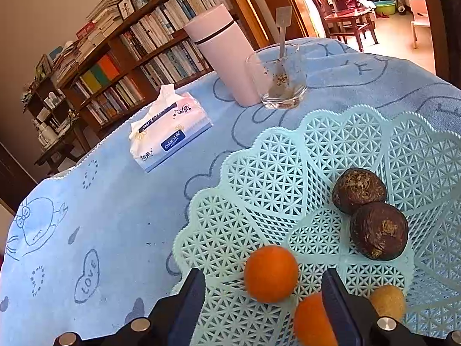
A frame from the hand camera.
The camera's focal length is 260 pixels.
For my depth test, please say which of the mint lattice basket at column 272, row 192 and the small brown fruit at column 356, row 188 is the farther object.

The mint lattice basket.

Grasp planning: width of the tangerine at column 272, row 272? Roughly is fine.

3 cm.

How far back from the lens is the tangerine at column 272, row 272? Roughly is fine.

16 cm.

